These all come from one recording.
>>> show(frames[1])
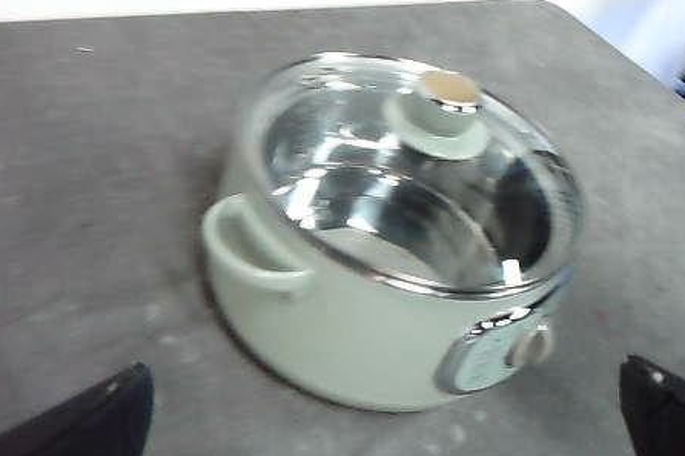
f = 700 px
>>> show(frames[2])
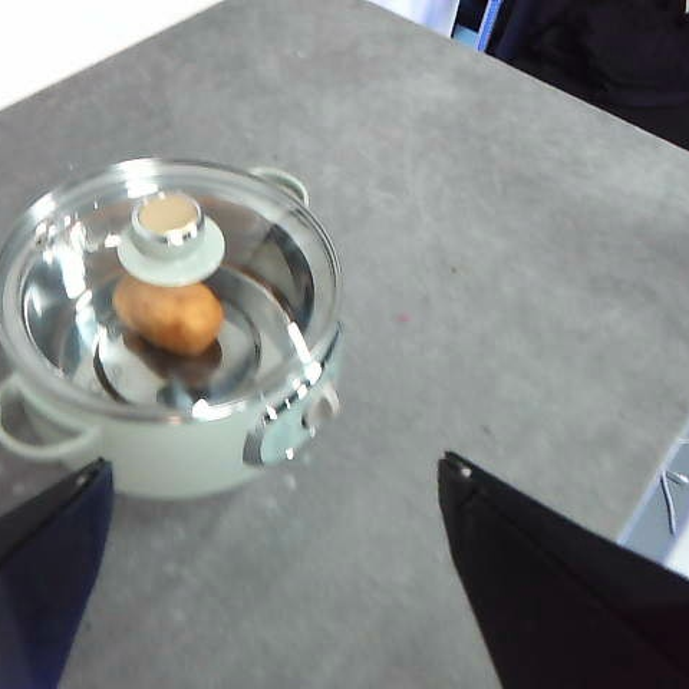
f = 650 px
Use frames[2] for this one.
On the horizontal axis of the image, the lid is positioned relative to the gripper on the left.
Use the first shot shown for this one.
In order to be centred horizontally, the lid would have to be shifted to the left.
